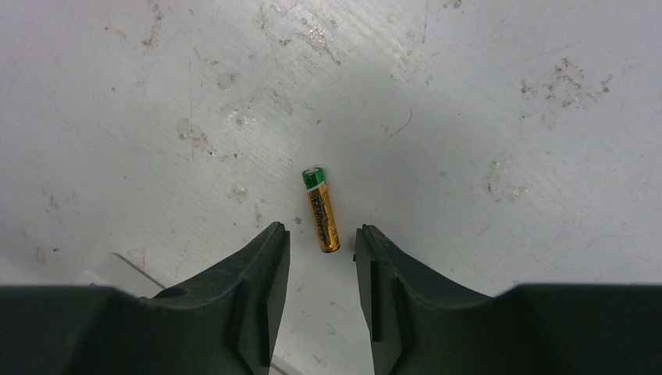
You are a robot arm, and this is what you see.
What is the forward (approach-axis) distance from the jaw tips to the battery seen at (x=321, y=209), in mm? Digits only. 16
